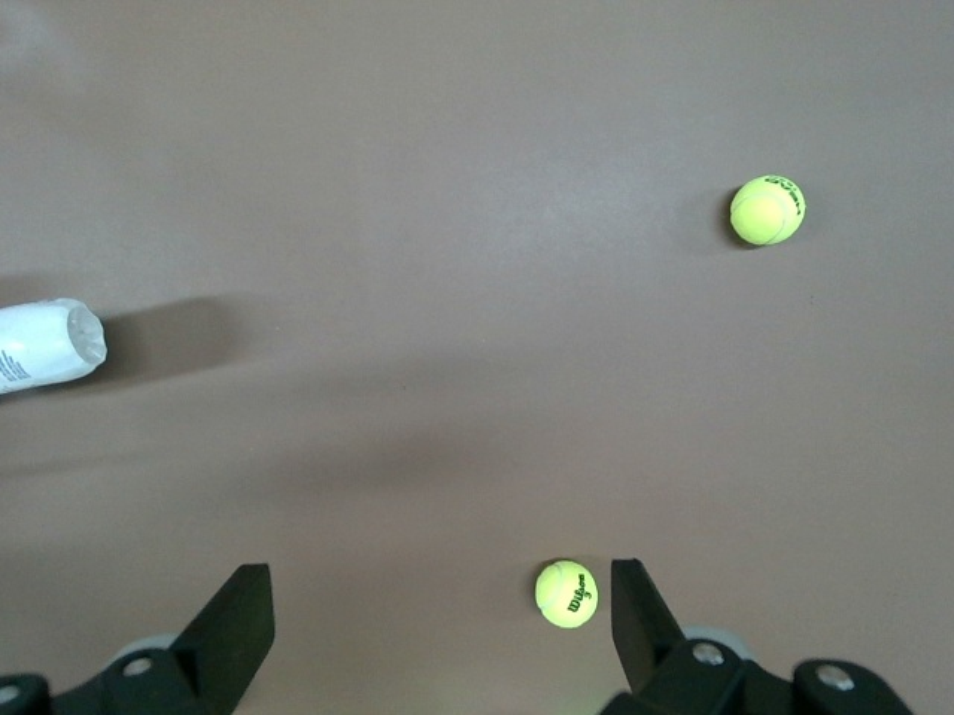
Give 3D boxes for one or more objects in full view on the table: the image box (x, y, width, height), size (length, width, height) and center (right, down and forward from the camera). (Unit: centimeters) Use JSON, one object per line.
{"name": "yellow tennis ball", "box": [730, 174, 75, 72], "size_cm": [6.2, 5.8, 6.2], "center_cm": [27.9, -14.3, 56.6]}

